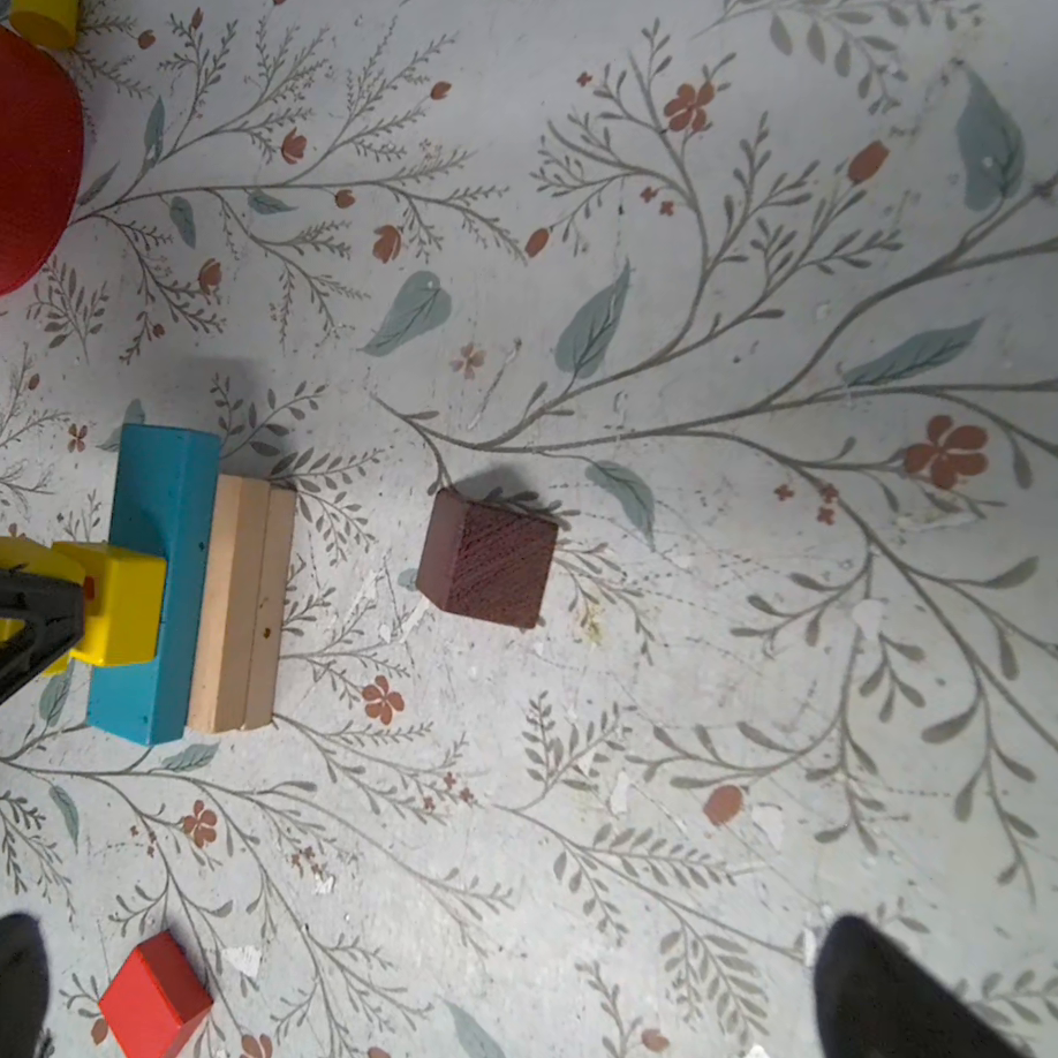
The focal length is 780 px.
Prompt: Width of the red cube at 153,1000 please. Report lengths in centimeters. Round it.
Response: 3

